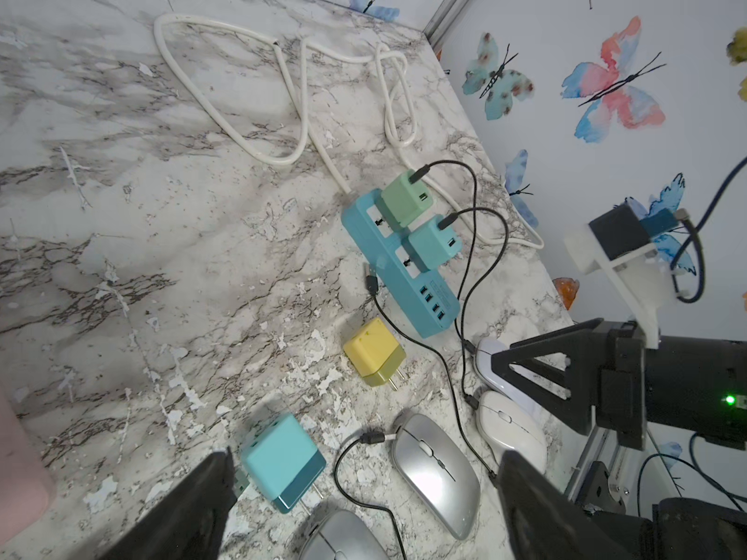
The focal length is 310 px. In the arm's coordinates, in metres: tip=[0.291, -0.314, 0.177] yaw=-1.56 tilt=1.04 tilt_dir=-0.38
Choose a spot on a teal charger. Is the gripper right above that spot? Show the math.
Teal charger: pixel (433, 244)
Spot straight below the gripper: (242, 456)
Gap right in the picture ~ 0.148 m
Gap up in the picture ~ 0.174 m
Picture right, in the arm's axes = (cos(yaw), sin(yaw)) = (cos(-1.56), sin(-1.56)) = (0.011, -1.000)
Picture up, in the arm's axes = (-sin(yaw), cos(yaw)) = (1.000, 0.011)
Move = gap right * picture right + gap up * picture up = 0.148 * (0.011, -1.000) + 0.174 * (1.000, 0.011) = (0.176, -0.146) m
New position = tip + move = (0.291, -0.314) + (0.176, -0.146) = (0.467, -0.460) m
Distance to move = sqrt(0.176**2 + (-0.146)**2) = 0.229 m
Lined up (within 0.02 m)? 0.229 >= 0.02, so no
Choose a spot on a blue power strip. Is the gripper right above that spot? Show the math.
Blue power strip: pixel (440, 320)
Spot straight below the gripper: (242, 456)
Gap right in the picture ~ 0.184 m
Gap up in the picture ~ 0.118 m
Picture right, in the arm's axes = (cos(yaw), sin(yaw)) = (cos(-1.56), sin(-1.56)) = (0.011, -1.000)
Picture up, in the arm's axes = (-sin(yaw), cos(yaw)) = (1.000, 0.011)
Move = gap right * picture right + gap up * picture up = 0.184 * (0.011, -1.000) + 0.118 * (1.000, 0.011) = (0.120, -0.183) m
New position = tip + move = (0.291, -0.314) + (0.120, -0.183) = (0.411, -0.497) m
Distance to move = sqrt(0.120**2 + (-0.183)**2) = 0.219 m
Lined up (within 0.02 m)? 0.219 >= 0.02, so no
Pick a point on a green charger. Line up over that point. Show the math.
Green charger: pixel (401, 198)
Spot straight below the gripper: (242, 456)
Gap right in the picture ~ 0.110 m
Gap up in the picture ~ 0.212 m
Picture right, in the arm's axes = (cos(yaw), sin(yaw)) = (cos(-1.56), sin(-1.56)) = (0.011, -1.000)
Picture up, in the arm's axes = (-sin(yaw), cos(yaw)) = (1.000, 0.011)
Move = gap right * picture right + gap up * picture up = 0.110 * (0.011, -1.000) + 0.212 * (1.000, 0.011) = (0.213, -0.108) m
New position = tip + move = (0.291, -0.314) + (0.213, -0.108) = (0.504, -0.422) m
Distance to move = sqrt(0.213**2 + (-0.108)**2) = 0.239 m
Lined up already (within 0.02 m)? 0.239 >= 0.02, so no
